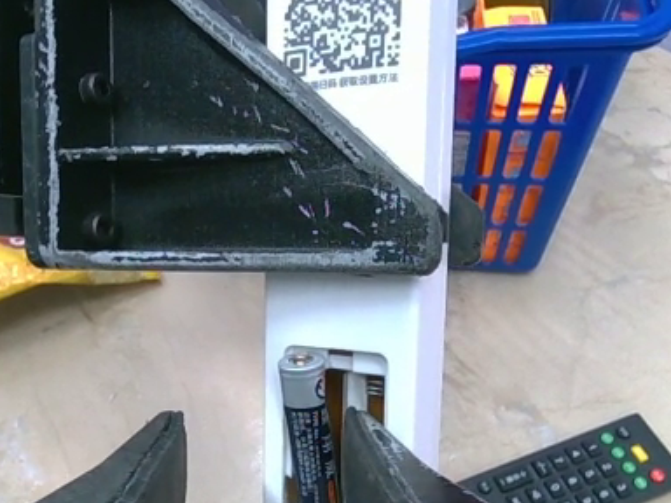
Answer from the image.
From the hand's current position, the remote control located at <610, 470> is to the right.
The off-center distance of the battery located at <303, 367> from the gripper centerline is 8 mm right.
Depth-wise, along the approach, the remote control located at <610, 470> lies in front of the fingers by 104 mm.
